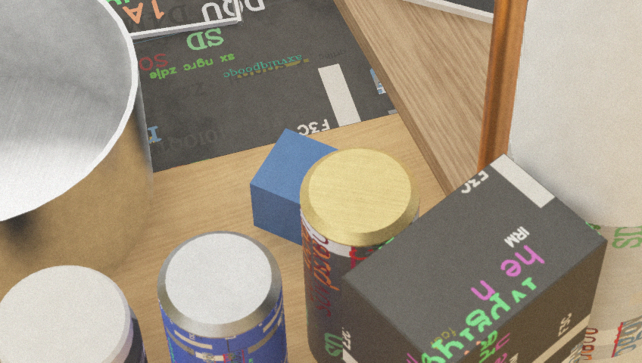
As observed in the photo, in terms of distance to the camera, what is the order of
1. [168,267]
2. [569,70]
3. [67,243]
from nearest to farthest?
[569,70] < [168,267] < [67,243]

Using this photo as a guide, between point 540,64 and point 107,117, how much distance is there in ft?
1.124

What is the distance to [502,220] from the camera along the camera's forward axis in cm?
62.6

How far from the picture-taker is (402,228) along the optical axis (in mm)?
675

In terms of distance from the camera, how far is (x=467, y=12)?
2.906 feet

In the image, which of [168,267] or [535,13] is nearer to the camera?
[535,13]

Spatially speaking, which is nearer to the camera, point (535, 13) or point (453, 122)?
point (535, 13)

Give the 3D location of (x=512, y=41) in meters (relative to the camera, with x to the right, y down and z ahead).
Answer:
(0.082, -0.060, 0.666)

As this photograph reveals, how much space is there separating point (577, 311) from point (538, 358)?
26 millimetres

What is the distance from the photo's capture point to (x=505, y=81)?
68.8cm

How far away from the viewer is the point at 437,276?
61.2 centimetres

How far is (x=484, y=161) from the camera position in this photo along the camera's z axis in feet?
2.429

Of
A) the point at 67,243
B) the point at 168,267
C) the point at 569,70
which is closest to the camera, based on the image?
the point at 569,70

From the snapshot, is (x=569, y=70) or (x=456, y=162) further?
(x=456, y=162)

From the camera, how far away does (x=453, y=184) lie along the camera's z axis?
0.825m

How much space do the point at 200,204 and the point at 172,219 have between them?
1.7 centimetres

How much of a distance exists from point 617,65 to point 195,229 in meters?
0.321

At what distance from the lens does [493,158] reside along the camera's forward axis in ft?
2.413

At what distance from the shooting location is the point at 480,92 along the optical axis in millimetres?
860

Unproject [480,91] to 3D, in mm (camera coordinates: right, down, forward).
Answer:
(88, -50, 860)

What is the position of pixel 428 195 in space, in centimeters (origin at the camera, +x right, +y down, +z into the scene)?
(5.8, 0.8, 84.2)

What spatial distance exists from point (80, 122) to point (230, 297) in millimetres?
252

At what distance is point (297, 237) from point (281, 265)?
0.017 m
